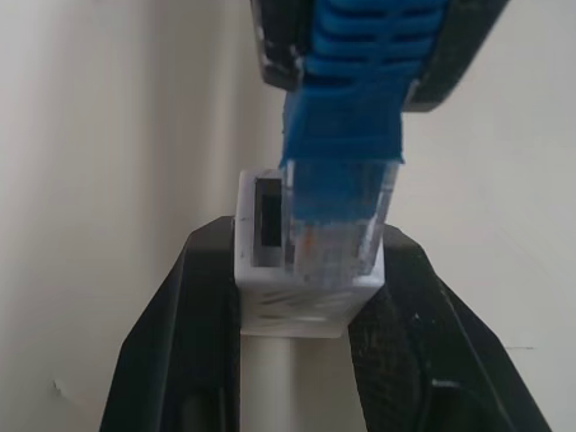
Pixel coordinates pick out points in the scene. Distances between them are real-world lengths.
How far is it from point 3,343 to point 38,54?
6.5 cm

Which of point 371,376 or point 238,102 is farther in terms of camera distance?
point 238,102

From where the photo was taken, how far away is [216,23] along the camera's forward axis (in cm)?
12.1

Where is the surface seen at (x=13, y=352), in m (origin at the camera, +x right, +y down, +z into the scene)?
(-0.051, 0.026, 0.091)

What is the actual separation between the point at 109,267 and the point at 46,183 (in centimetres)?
2.3

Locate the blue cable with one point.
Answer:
(359, 18)

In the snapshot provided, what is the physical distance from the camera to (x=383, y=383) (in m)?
0.069

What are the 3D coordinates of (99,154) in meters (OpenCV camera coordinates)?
(-0.041, -0.013, 0.106)

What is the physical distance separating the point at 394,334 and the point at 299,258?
0.015 m

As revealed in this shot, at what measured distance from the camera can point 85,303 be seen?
3.75 inches

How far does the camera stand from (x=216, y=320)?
0.210 feet

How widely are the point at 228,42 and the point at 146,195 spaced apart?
0.044 meters

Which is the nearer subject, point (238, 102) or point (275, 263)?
point (275, 263)

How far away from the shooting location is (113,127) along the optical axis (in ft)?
0.355

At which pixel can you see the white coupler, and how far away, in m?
[275, 308], 0.078 m

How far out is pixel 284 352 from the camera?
0.095m

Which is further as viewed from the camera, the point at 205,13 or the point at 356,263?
the point at 205,13

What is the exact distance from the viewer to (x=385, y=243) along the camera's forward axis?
79 millimetres

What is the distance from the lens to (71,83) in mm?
110
